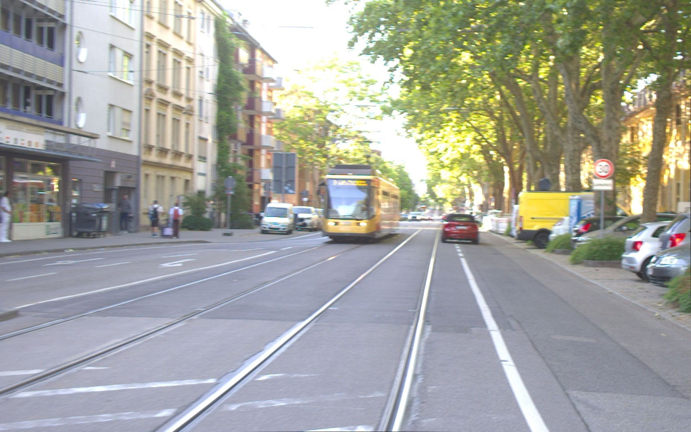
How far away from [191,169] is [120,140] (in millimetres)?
15764

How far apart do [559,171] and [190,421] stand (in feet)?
197

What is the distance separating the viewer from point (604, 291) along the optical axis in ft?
86.9

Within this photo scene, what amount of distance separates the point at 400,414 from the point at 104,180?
46.5 meters

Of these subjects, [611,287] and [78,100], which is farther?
[78,100]

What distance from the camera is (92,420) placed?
28.7 ft

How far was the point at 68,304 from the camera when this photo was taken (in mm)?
18798

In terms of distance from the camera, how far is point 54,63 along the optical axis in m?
47.6

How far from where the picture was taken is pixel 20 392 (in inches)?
399

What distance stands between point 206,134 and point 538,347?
6319 cm

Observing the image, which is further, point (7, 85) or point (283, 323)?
point (7, 85)

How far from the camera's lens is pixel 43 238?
46831mm

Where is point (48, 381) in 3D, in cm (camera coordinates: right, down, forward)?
(-255, 146, 1064)

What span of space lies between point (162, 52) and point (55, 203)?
751 inches

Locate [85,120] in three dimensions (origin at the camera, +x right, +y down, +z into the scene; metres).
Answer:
(-10.79, -3.80, 51.59)

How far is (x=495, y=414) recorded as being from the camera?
31.2ft

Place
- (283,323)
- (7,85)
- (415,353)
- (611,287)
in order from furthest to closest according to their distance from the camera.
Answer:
(7,85)
(611,287)
(283,323)
(415,353)

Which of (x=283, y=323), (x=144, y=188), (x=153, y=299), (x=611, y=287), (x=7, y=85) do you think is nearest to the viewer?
(x=283, y=323)

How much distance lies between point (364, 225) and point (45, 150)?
15.9m

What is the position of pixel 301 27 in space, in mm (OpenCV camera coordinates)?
(-1731, -7522, 50680)

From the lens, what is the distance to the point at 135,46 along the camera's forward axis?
195 ft

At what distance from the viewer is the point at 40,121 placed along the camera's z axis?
41.7 m

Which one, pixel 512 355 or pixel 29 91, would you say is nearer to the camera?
pixel 512 355
